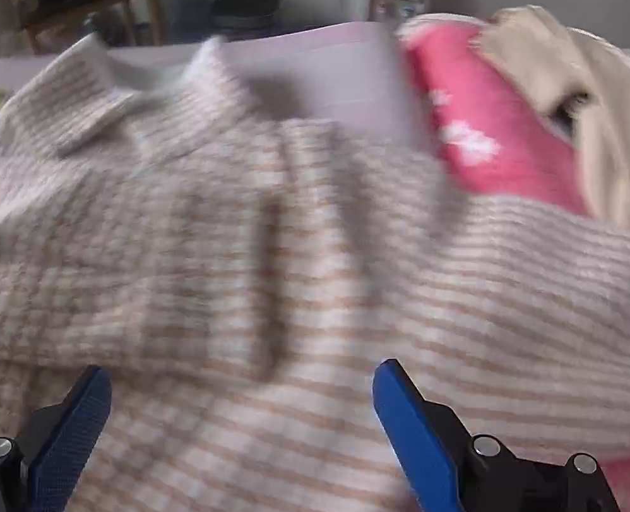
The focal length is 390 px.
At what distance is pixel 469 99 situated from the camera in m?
0.32

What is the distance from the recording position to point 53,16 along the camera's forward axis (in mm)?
685

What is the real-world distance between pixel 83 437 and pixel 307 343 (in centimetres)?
11.7

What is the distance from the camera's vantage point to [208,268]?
0.647 feet

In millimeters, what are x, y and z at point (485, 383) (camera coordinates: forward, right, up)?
(156, 79, -55)

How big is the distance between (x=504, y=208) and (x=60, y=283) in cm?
27.2

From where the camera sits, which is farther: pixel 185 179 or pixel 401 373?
pixel 185 179

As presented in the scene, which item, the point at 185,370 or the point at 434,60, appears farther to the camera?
the point at 434,60

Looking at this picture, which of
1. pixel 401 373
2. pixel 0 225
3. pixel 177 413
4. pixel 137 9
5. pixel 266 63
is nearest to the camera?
pixel 401 373

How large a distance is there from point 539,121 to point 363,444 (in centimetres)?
30.8

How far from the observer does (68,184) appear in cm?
22.6

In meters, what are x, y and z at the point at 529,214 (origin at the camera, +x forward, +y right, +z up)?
(0.211, 0.133, 0.025)

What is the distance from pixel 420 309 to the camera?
0.606ft

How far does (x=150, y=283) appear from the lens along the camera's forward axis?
0.19m

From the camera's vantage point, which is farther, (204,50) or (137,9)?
(137,9)

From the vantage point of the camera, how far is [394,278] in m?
0.20

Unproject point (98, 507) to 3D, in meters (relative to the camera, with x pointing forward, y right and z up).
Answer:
(0.125, -0.090, -0.112)

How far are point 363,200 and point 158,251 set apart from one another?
0.12 metres

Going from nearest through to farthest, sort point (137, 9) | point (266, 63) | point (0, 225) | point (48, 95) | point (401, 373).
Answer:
point (401, 373)
point (0, 225)
point (48, 95)
point (266, 63)
point (137, 9)

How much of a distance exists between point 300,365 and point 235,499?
6.9 centimetres

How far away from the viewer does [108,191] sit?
0.753ft

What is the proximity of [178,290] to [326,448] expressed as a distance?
0.11m

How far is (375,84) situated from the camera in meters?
0.33
